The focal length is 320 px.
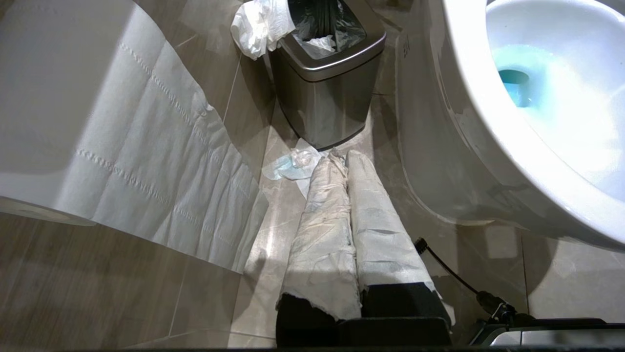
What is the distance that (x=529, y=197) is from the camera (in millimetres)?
336

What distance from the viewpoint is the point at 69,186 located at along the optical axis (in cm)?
12.5

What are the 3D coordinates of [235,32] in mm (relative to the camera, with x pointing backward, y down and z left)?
(-523, -251, 134)

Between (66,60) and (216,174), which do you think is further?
(216,174)

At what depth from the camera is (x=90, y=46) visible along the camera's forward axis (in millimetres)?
137

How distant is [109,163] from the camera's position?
0.470ft

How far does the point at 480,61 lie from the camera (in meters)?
0.380

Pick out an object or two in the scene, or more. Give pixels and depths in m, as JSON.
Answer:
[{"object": "toilet paper sheet", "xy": [146, 147], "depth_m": 0.168}, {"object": "bowl", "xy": [464, 77], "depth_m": 0.373}]

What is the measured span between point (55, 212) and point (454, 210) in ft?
2.186

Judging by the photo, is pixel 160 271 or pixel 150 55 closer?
pixel 150 55

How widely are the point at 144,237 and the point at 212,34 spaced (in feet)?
1.248

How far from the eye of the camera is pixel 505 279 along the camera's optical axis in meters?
0.676

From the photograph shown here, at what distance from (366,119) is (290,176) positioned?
23.5cm

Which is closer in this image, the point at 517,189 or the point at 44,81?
the point at 44,81

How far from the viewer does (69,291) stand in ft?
0.808

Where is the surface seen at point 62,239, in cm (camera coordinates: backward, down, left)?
(-23.4, 4.3, 19.0)

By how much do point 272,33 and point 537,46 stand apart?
47.3cm

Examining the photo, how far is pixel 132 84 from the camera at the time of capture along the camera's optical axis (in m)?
0.153
